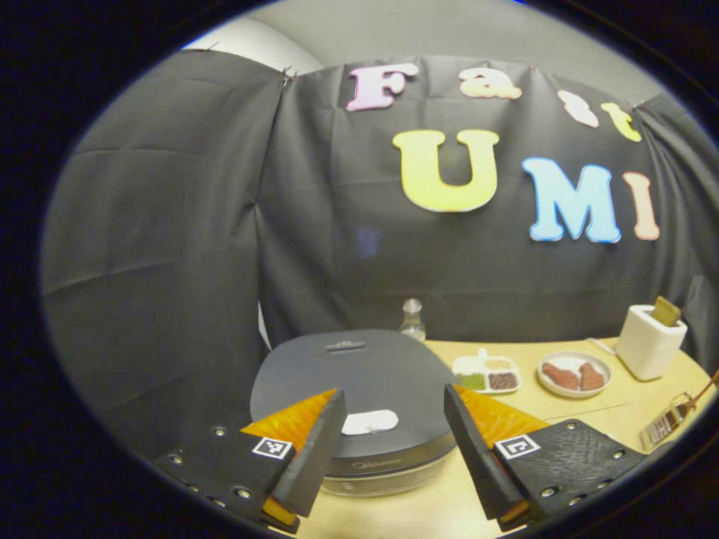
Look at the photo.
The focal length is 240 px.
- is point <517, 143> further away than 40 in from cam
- no
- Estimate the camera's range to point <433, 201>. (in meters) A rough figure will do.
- 0.69 m
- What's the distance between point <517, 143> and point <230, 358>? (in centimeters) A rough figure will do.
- 137 cm
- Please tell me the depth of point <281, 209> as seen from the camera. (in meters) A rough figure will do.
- 0.90 m
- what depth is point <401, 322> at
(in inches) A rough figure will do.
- 31 in
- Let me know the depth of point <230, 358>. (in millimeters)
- 774 mm
